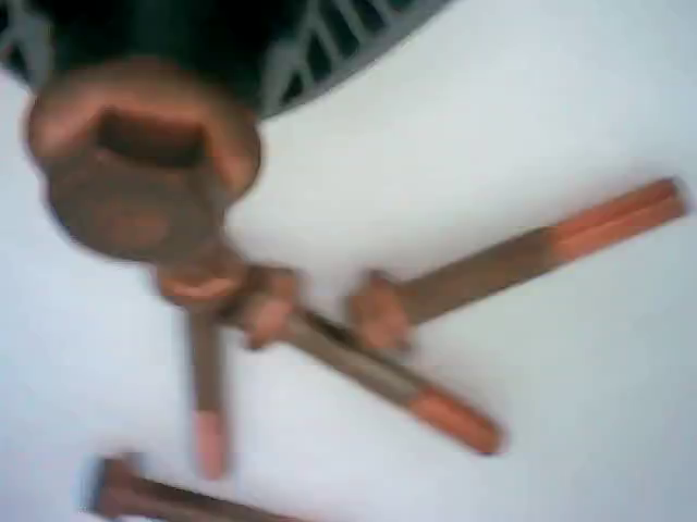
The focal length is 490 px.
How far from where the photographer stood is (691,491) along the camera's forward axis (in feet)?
0.588

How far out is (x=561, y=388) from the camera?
0.177 m

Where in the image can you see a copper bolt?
(141,163)
